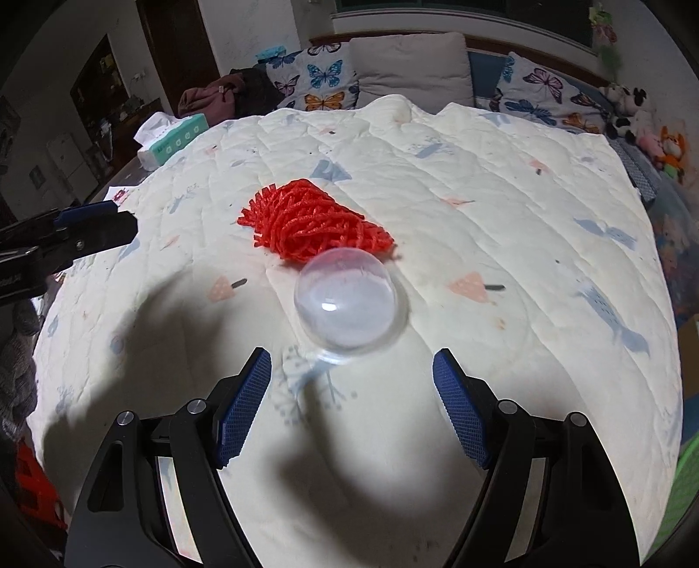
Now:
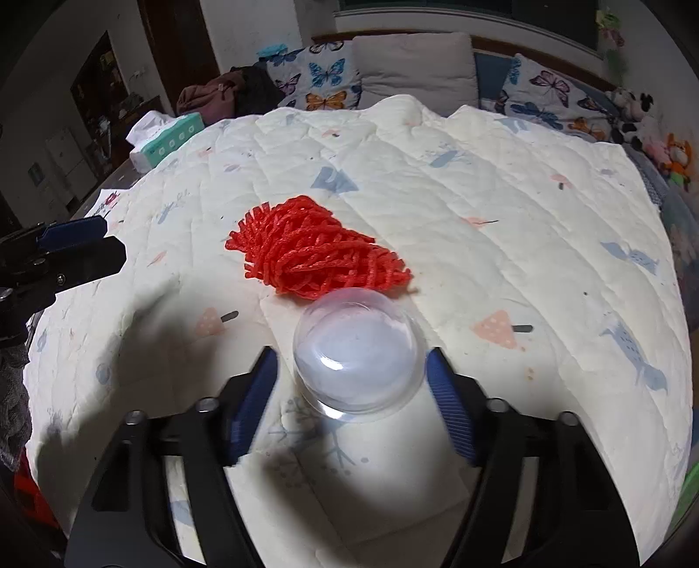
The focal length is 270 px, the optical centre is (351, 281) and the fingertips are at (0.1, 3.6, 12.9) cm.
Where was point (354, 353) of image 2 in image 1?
[345, 302]
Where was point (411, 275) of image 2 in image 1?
[394, 244]
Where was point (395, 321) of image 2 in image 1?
[380, 278]
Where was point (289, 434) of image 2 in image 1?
[289, 378]
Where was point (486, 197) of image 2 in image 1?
[465, 181]
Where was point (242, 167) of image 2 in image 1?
[247, 162]
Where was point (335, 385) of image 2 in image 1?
[328, 329]
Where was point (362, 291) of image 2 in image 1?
[352, 250]
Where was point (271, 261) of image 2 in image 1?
[277, 228]
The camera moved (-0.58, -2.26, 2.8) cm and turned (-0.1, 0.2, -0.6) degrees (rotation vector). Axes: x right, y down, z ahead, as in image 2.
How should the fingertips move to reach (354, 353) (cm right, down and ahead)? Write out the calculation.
Match in image 1: (345, 302)
Lens distortion: small
With the camera's turn undone = (345, 302) rotated by (0.1, -0.2, 0.6) degrees = (344, 301)
Parallax in y = 301 - 353 = -52 px
Pixels from centre = 301 - 281 = 20 px
Depth = (focal length * move down - pixels from centre * move ahead) / parallax = (270 * (-2.26) - 20 * 2.8) / (-52) = (-610.2 - 56) / (-52) = -666.2 / (-52) = 12.8 cm
Right of the camera = (x - centre x) * depth / focal length = (354 - 351) * 12.8 / 270 = 0.1 cm
Down from the camera = (y - centre y) * depth / focal length = (353 - 281) * 12.8 / 270 = 3.4 cm
From the fingertips = (right, down, depth) - fingertips = (0.1, 3.4, 12.8) - (0.1, 3.6, 12.9) = (0.0, -0.2, -0.1) cm
Is that point where the fingertips would close? yes
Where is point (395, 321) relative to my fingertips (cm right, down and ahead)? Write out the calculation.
Match in image 1: (380, 278)
Lens distortion: small
With the camera's turn undone = (380, 278) rotated by (0.1, -0.2, 0.6) degrees = (379, 278)
Parallax in y = 278 - 321 = -43 px
Pixels from centre = 278 - 281 = -3 px
Depth = (focal length * move down - pixels from centre * move ahead) / parallax = (270 * (-2.26) - (-3) * 2.8) / (-43) = (-610.2 - (-8.4)) / (-43) = -601.8 / (-43) = 14.0 cm
Right of the camera = (x - centre x) * depth / focal length = (395 - 351) * 14.0 / 270 = 2.3 cm
Down from the camera = (y - centre y) * depth / focal length = (321 - 281) * 14.0 / 270 = 2.1 cm
From the fingertips = (right, down, depth) - fingertips = (2.3, 2.1, 14.0) - (0.1, 3.6, 12.9) = (2.2, -1.5, 1.1) cm
Is that point where the fingertips would close? maybe
